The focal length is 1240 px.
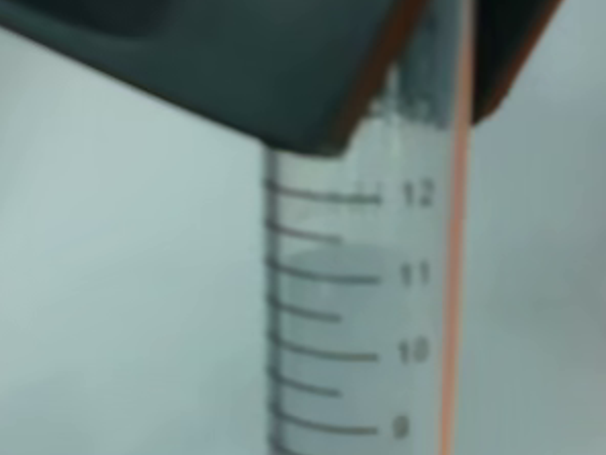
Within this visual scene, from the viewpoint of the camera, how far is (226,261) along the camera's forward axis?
1.458 feet

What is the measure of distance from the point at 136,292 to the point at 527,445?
0.510 ft

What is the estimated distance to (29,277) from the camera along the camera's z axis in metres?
0.469

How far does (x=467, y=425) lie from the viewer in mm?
382

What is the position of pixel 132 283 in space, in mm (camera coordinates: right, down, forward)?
(-62, 20, 453)

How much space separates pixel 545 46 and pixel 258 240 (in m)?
0.123

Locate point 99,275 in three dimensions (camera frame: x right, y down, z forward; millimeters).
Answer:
(-75, 18, 459)

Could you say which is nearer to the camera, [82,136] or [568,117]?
[568,117]

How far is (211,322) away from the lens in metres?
0.433

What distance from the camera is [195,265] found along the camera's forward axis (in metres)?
0.448

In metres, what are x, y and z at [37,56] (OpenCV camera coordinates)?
(-0.110, -0.071, 0.528)

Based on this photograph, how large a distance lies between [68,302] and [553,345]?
0.179 m

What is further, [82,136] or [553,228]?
[82,136]

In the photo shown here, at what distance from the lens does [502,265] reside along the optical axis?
0.408 metres

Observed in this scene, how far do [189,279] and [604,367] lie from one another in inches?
5.94

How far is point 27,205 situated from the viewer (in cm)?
48.8

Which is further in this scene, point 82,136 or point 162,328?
point 82,136

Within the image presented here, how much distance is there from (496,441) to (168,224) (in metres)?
0.153

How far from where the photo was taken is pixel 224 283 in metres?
0.440

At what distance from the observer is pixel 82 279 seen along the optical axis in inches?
18.16

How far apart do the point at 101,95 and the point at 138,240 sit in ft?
0.245
